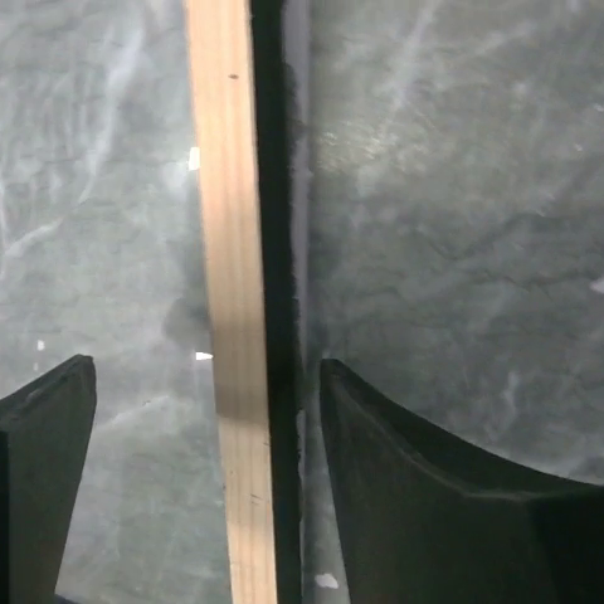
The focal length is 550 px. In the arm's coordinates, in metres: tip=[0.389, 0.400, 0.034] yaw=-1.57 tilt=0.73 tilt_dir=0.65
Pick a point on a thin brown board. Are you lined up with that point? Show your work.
Thin brown board: at (233, 254)
Spot straight below the gripper: (212, 363)
Error right in the image ≈ 0.007 m
Error up in the image ≈ 0.031 m
Image right, in the arm's axes = (cos(yaw), sin(yaw)) = (cos(-1.57), sin(-1.57)) = (0.001, -1.000)
Image up, in the arm's axes = (-sin(yaw), cos(yaw)) = (1.000, 0.001)
Move = error right × image right + error up × image up = 0.007 × (0.001, -1.000) + 0.031 × (1.000, 0.001) = (0.031, -0.007) m
Target = tip + move = (0.389, 0.400) + (0.031, -0.007) = (0.420, 0.393) m
Distance to move = √(0.031² + (-0.007)²) = 0.032 m
Lined up (within 0.02 m)? 0.032 ≥ 0.02, so no
